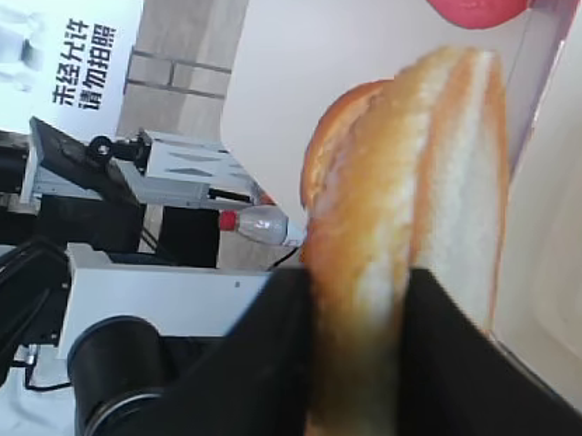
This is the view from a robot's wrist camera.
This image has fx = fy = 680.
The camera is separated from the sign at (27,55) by 270.2 cm.
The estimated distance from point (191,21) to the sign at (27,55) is 135.7 cm.
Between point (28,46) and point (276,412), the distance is 287.3 cm.
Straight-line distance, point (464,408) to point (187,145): 122.9 cm.
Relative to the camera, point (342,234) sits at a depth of 11.3 cm.
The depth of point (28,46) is 269.1 cm.
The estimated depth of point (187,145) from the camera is 127.6 cm.
